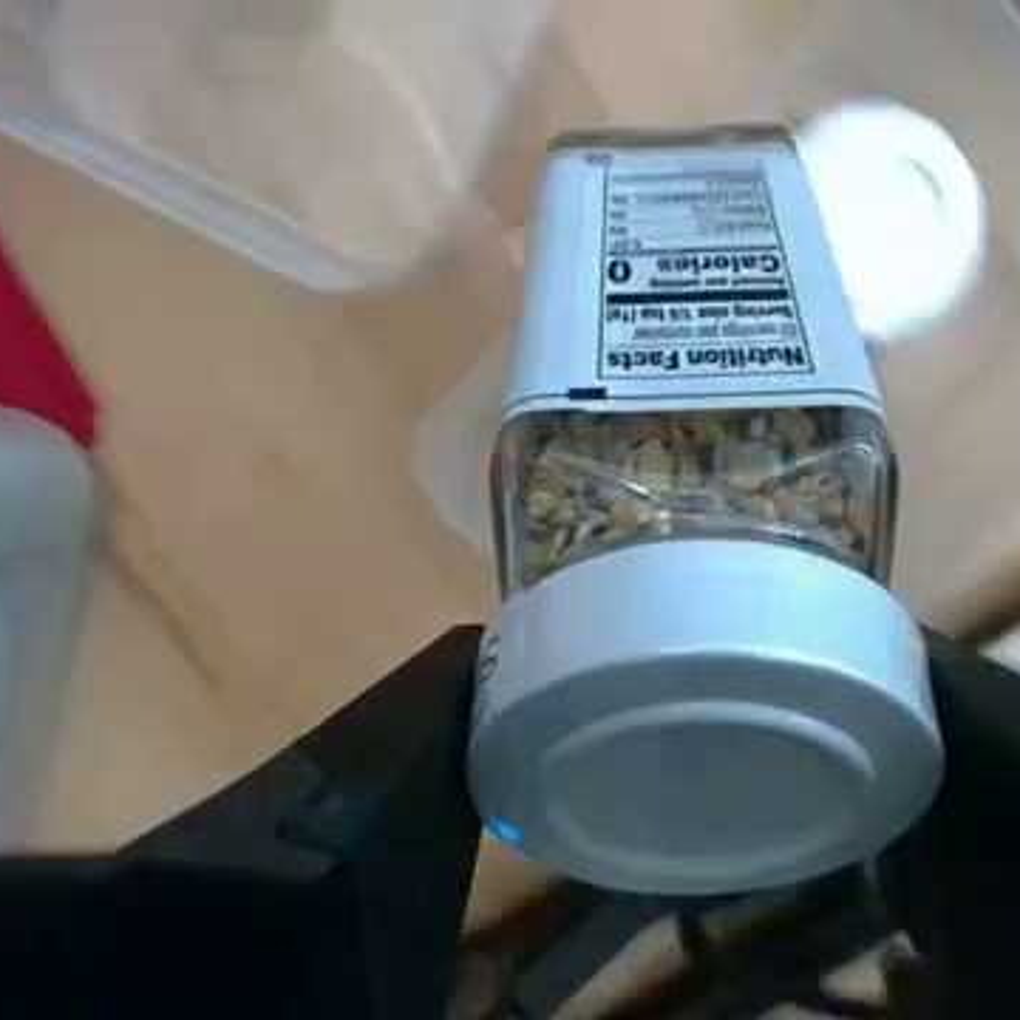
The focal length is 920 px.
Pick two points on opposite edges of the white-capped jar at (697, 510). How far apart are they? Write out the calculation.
True span ≈ 4.2 cm
Edge pixels: (494, 510), (893, 510)
Span in the image = 893 − 494 = 399 px
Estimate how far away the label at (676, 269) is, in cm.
11.8
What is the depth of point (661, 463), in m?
0.094
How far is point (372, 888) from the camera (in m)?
0.059
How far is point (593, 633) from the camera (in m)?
0.079
